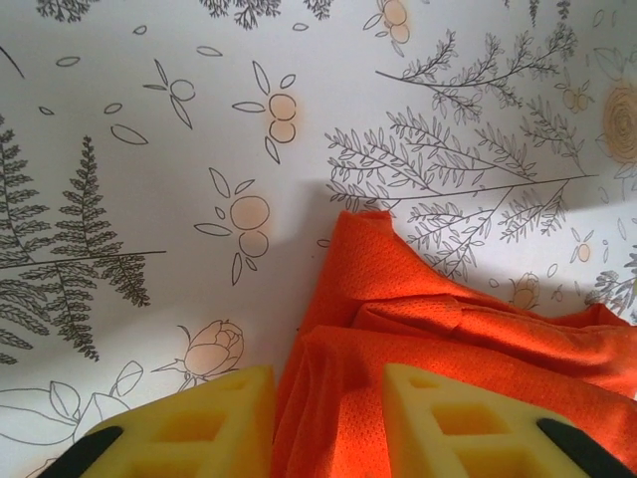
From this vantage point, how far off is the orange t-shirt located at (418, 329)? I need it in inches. It's roughly 4.8 inches from the lens.
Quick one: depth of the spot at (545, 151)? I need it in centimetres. 18.3 centimetres or so.
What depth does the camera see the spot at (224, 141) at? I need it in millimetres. It's 121 millimetres away.
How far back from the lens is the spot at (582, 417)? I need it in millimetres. About 123 millimetres from the camera.
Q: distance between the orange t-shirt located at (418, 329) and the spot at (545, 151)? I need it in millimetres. It comes to 120 millimetres.
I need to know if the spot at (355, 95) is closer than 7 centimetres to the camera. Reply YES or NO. NO
